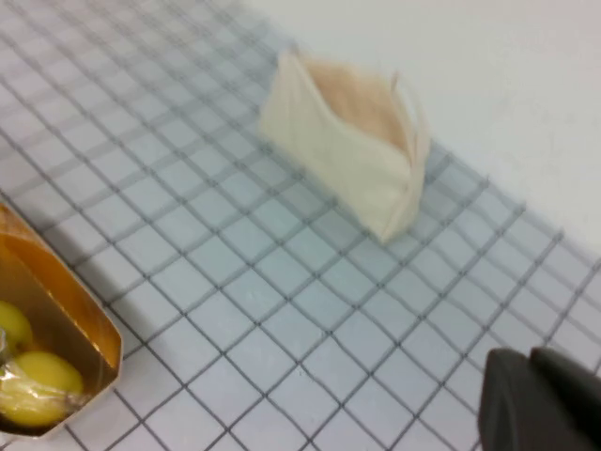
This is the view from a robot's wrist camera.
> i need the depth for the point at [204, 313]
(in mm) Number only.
492
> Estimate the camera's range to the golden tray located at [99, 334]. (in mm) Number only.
442
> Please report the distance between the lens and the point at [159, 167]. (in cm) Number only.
57.8
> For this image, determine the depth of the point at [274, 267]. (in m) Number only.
0.541
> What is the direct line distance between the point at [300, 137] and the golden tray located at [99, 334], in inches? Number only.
11.3
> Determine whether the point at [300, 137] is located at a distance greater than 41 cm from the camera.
Yep.
